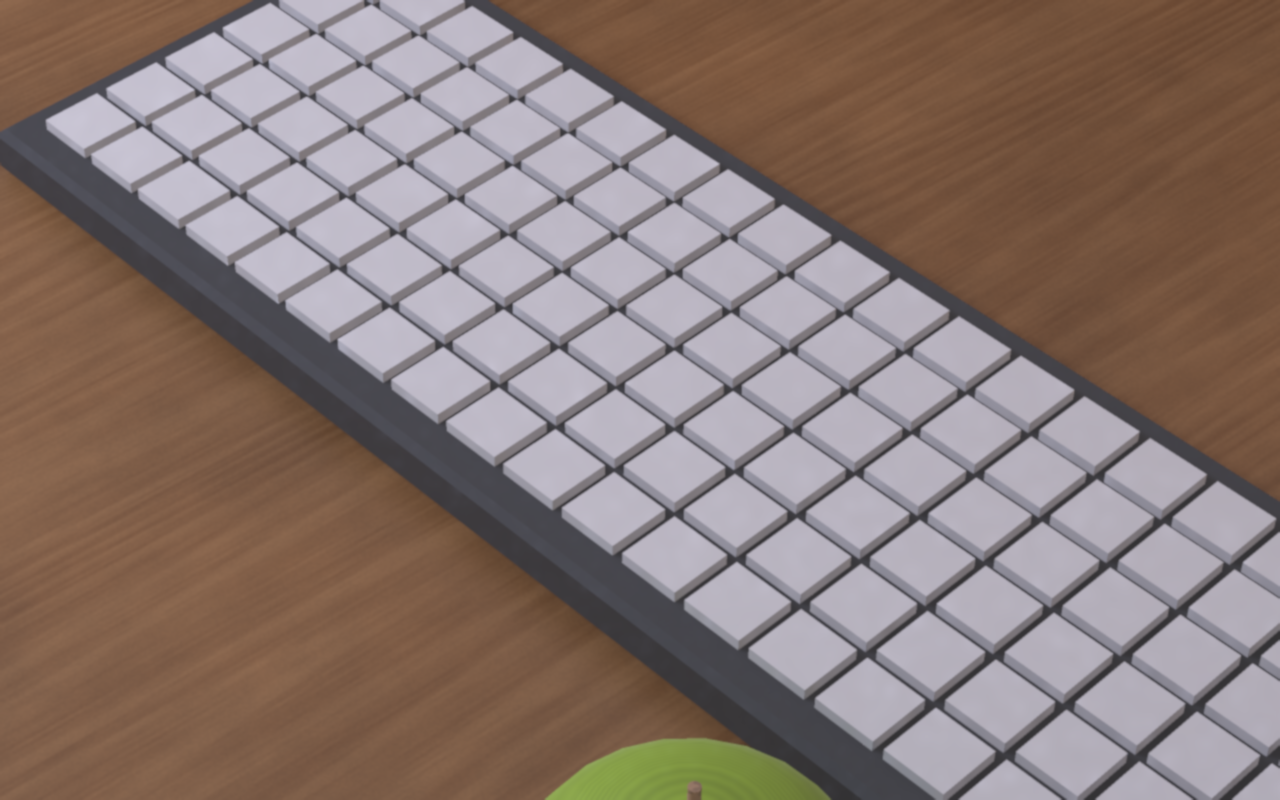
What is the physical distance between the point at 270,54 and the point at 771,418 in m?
0.186

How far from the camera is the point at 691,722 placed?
615 millimetres

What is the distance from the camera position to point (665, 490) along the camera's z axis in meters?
0.641

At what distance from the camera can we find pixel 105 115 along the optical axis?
735 mm

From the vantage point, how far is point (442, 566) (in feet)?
2.121

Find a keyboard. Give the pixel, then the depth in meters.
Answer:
(694, 405), 0.661 meters

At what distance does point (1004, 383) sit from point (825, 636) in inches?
3.56

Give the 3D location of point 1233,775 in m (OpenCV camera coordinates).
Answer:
(0.120, 0.076, 0.584)

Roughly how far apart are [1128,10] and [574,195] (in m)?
0.182

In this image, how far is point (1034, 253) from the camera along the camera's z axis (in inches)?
28.63

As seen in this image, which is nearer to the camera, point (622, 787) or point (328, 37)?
point (622, 787)

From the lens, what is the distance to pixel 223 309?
69.0 cm

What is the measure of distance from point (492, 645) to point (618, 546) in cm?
3.5

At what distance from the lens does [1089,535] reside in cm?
63.3

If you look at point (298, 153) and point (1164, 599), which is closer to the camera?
point (1164, 599)

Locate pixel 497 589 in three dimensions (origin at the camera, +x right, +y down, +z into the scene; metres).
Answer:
(-0.032, 0.042, 0.642)

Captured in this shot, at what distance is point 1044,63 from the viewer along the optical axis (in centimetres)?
78.5

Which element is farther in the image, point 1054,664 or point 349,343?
point 349,343
